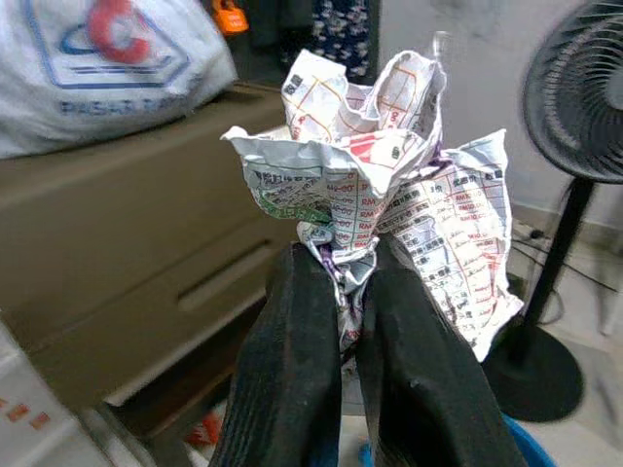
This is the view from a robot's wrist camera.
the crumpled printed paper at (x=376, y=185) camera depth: 7 centimeters.
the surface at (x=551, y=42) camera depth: 54 centimeters.
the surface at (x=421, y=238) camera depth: 10 centimeters.
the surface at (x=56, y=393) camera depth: 33 centimeters.
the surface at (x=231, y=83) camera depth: 53 centimeters.
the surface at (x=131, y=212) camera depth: 35 centimeters.
